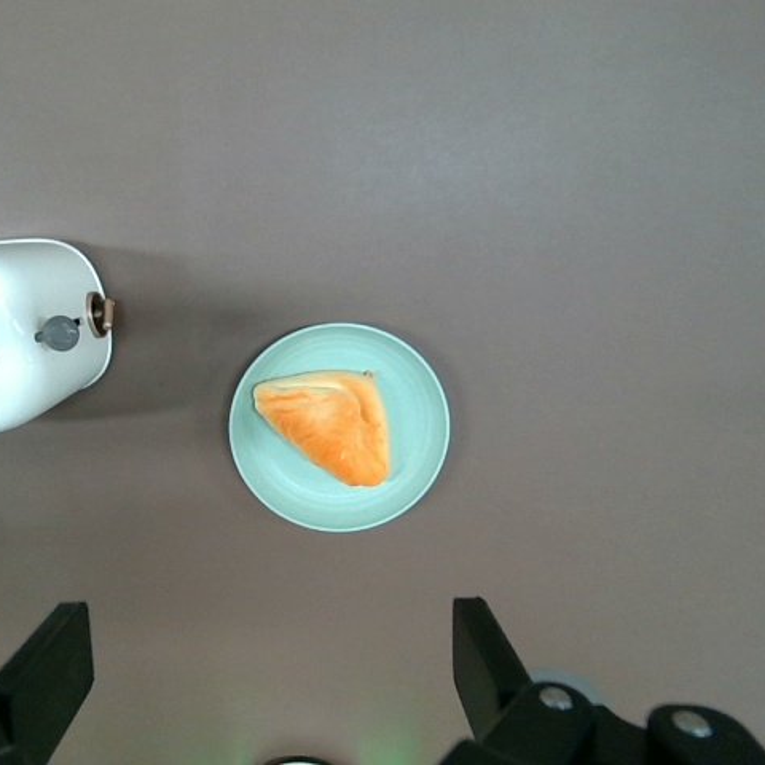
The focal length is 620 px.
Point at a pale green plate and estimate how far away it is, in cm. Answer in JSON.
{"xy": [286, 482], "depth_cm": 58.3}
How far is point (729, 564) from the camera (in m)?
0.609
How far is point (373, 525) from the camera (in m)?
0.579
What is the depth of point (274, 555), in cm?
61.3
